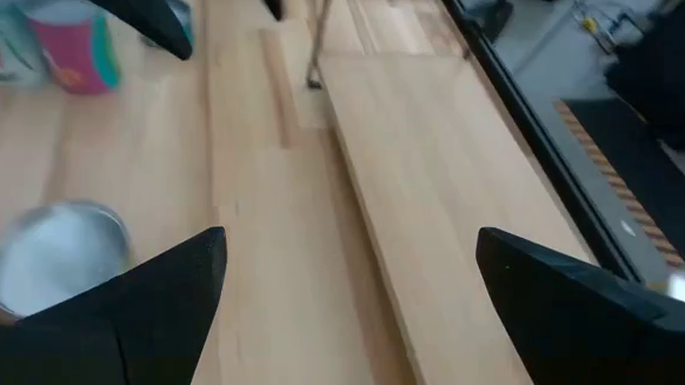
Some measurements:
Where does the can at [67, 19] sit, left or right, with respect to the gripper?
Left, I think.

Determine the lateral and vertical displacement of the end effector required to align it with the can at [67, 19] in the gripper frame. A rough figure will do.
Shift 23 cm left and 7 cm up.

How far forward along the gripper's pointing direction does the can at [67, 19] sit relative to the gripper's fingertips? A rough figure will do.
It's 26 cm.

